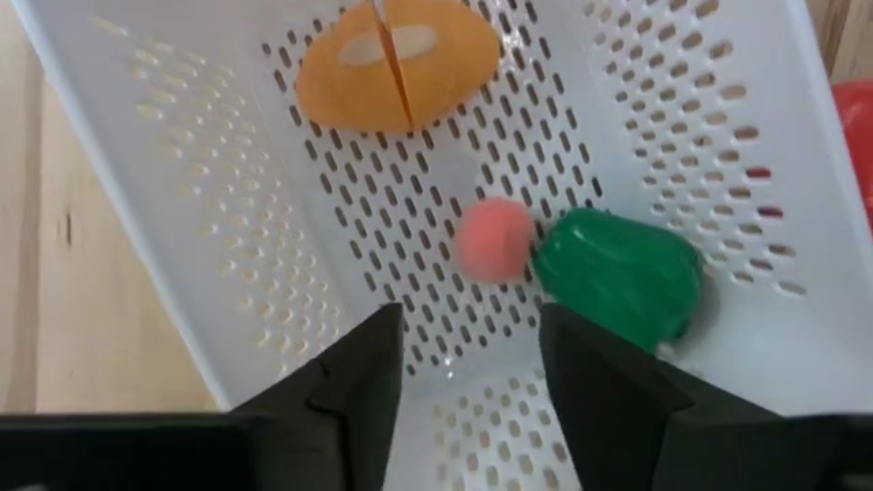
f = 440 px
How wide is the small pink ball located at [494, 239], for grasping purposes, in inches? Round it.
~1 in.
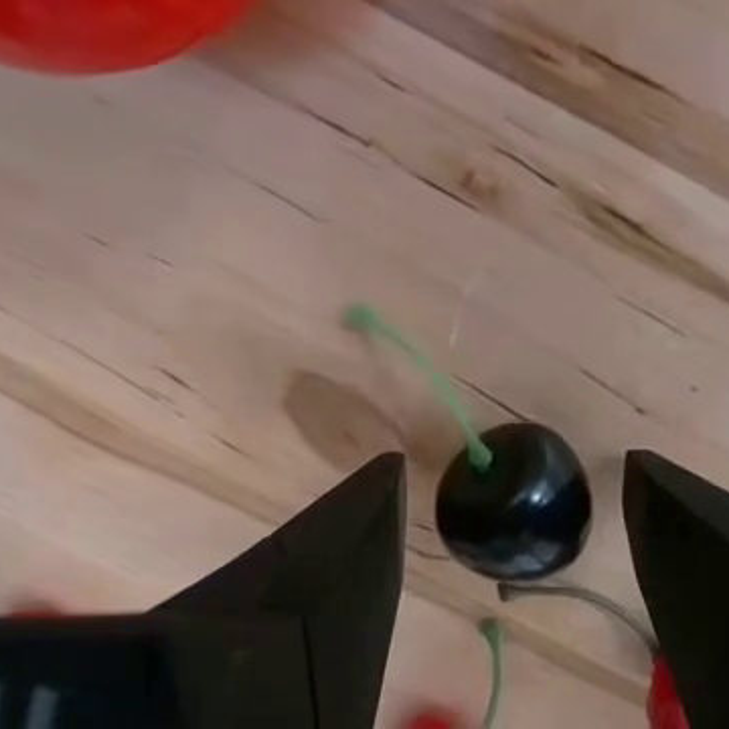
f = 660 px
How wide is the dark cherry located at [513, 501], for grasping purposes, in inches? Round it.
~1 in.
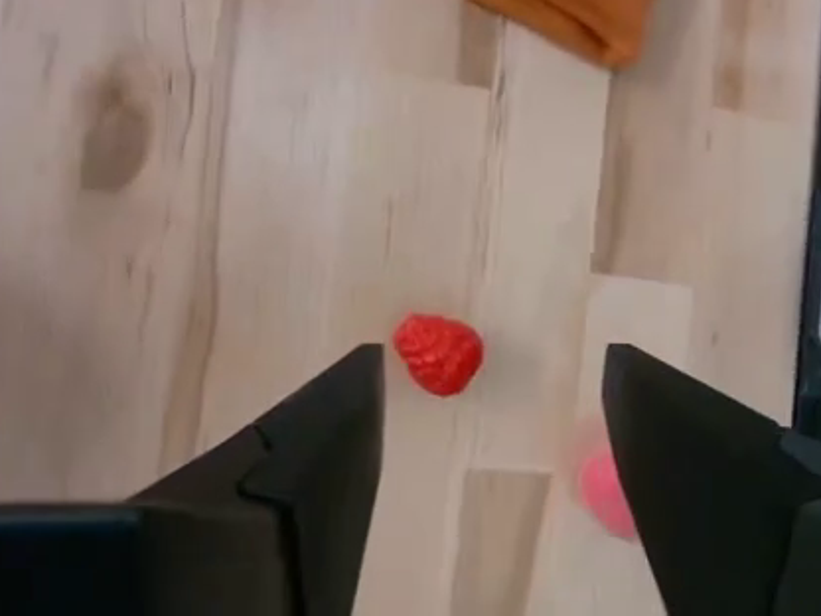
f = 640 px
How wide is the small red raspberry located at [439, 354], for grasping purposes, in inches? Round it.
~1 in.
